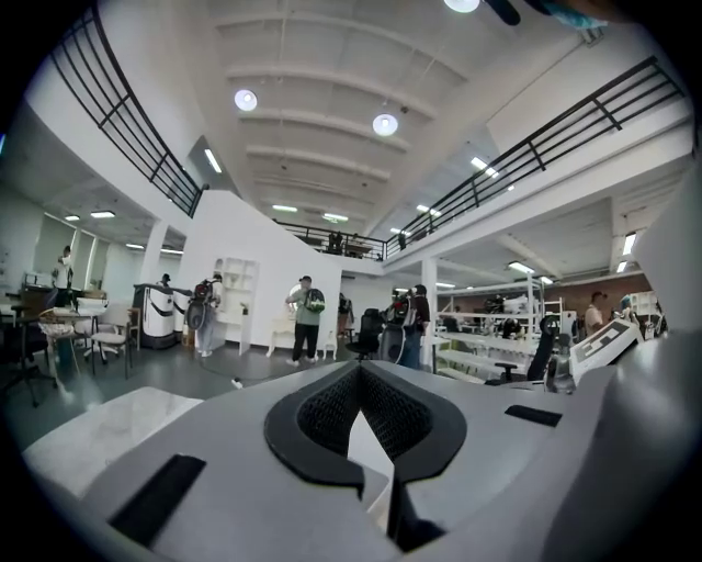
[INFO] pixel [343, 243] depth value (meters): 5.63
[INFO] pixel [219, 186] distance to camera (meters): 4.98
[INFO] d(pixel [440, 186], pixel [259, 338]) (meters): 7.46
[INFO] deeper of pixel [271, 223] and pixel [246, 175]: pixel [246, 175]
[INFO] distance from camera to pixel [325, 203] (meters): 7.38
